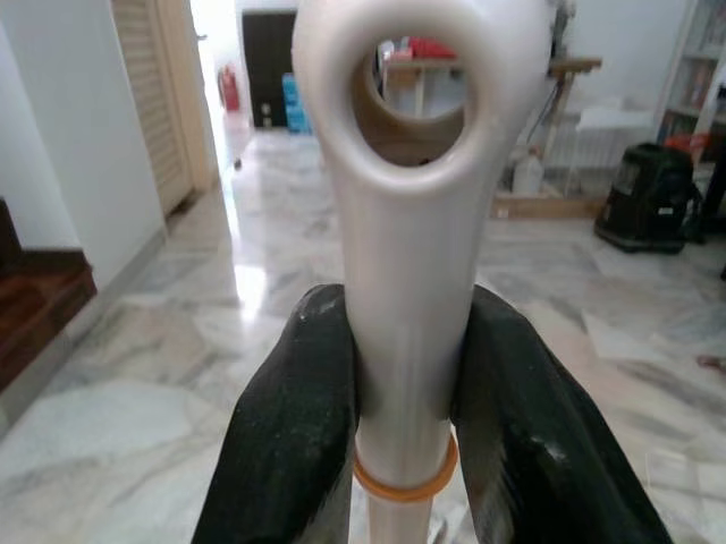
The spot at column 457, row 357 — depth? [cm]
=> 7.9 centimetres
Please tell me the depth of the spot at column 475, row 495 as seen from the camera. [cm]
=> 7.6 centimetres
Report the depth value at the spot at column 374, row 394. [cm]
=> 8.1 centimetres
